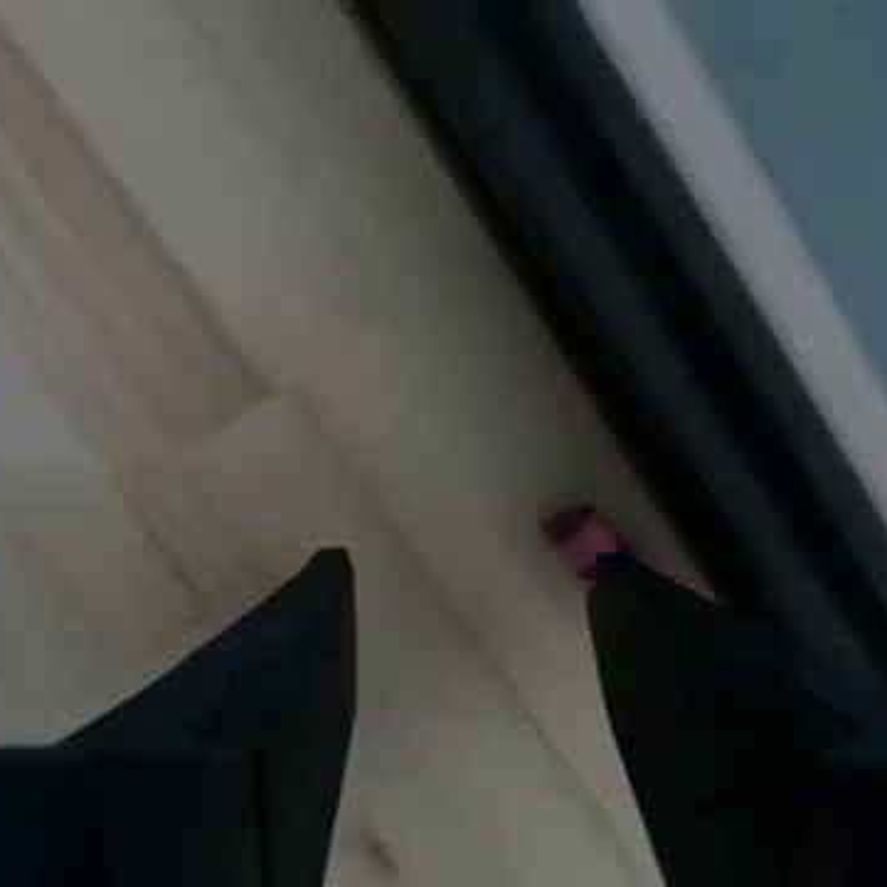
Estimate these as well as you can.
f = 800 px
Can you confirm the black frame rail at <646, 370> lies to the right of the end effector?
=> yes
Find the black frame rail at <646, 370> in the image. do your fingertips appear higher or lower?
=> lower
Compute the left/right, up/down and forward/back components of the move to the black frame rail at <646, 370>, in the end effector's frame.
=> right by 0.022 m, up by 0.028 m, forward by 0.008 m
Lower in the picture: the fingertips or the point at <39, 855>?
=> the point at <39, 855>
